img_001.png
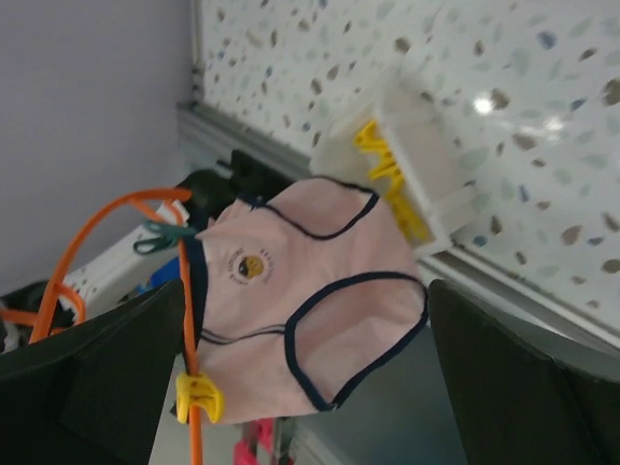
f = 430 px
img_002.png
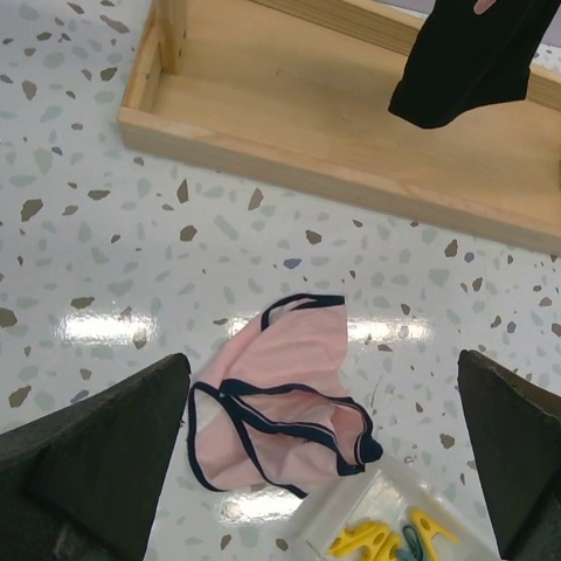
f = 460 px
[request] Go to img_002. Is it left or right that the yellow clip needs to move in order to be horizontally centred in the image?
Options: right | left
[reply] left
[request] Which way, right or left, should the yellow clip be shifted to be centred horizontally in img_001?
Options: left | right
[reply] right
